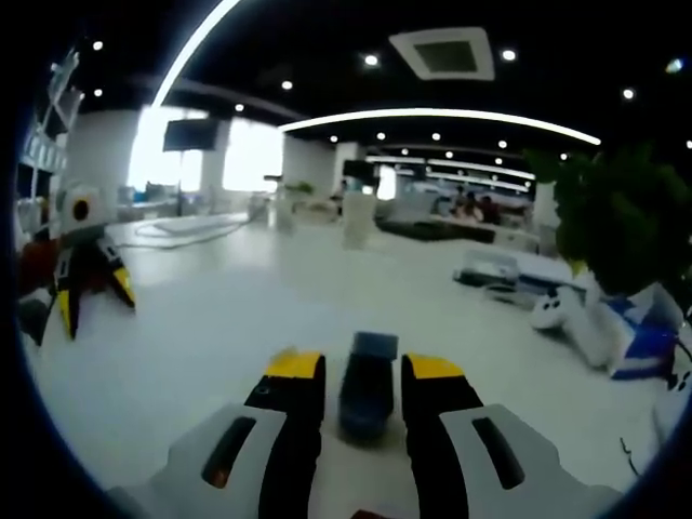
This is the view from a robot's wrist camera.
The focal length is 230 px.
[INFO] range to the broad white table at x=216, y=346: 0.144 m
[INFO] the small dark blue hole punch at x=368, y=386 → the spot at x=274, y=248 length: 0.415 m
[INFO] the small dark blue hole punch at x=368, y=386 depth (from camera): 0.093 m
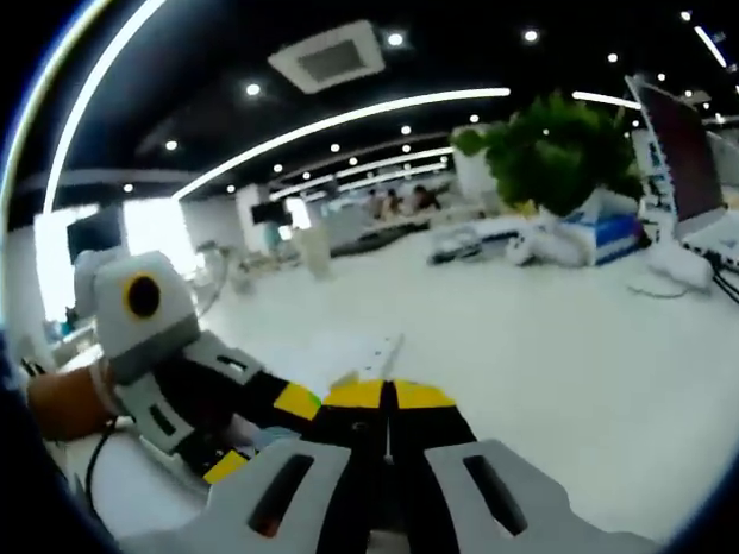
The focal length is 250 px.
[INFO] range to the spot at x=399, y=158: 5.099 m
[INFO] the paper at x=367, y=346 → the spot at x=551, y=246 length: 0.277 m
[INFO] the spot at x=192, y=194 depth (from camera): 4.502 m
